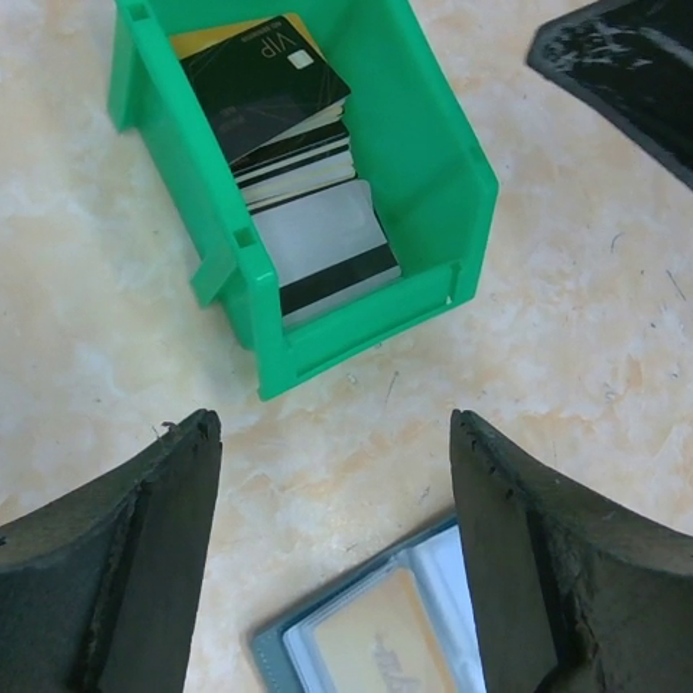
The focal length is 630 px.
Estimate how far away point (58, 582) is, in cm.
6.2
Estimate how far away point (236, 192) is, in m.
0.219
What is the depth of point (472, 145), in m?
0.265
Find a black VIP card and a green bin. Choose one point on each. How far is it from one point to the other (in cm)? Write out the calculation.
Black VIP card: pixel (266, 83), depth ≈ 28.5 cm
Green bin: pixel (423, 165), depth ≈ 28.4 cm
Difference across the image ≈ 8.2 cm
Depth difference = 28.5 - 28.4 = 0.1 cm
Total distance = √(difference across the image² + depth difference²) = √(8.2² + 0.1²) = 8.2 cm
